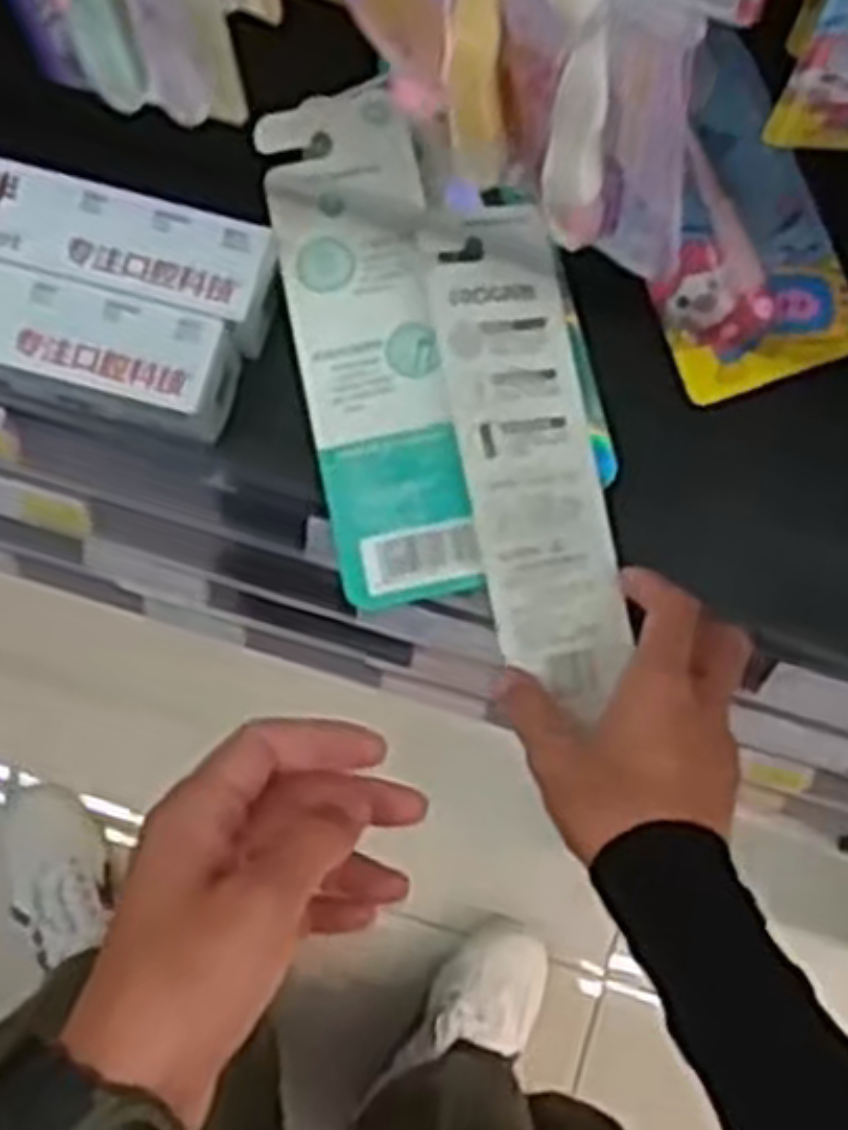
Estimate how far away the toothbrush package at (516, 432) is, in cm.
66.6
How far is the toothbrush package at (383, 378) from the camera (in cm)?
68.4
